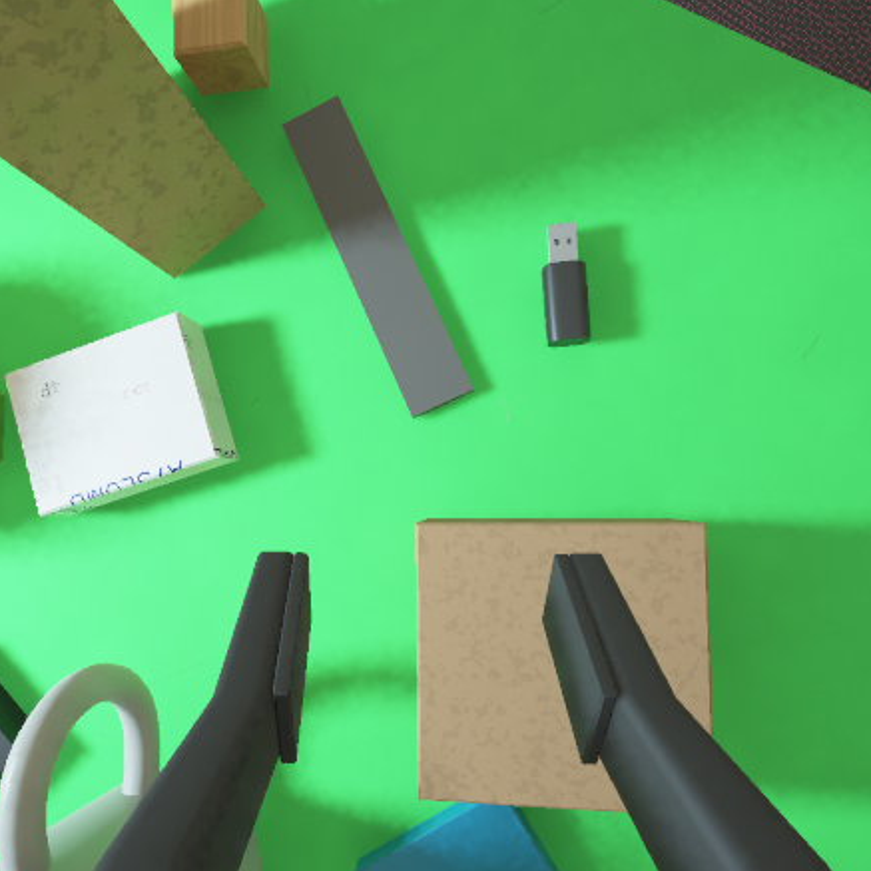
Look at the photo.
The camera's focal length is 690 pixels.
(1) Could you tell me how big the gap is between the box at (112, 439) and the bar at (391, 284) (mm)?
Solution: 52
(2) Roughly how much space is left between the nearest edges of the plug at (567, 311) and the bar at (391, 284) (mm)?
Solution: 25
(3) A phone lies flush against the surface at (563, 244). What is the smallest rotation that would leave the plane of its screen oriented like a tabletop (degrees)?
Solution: 0
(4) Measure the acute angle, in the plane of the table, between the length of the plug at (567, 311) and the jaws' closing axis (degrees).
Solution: 86
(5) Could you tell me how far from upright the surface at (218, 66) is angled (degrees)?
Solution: 0
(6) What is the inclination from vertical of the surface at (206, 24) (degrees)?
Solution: 90
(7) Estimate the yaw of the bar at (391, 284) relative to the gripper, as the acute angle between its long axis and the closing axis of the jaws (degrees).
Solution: 66
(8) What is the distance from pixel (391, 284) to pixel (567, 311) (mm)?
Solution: 55
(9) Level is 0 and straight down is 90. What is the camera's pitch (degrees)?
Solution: 83
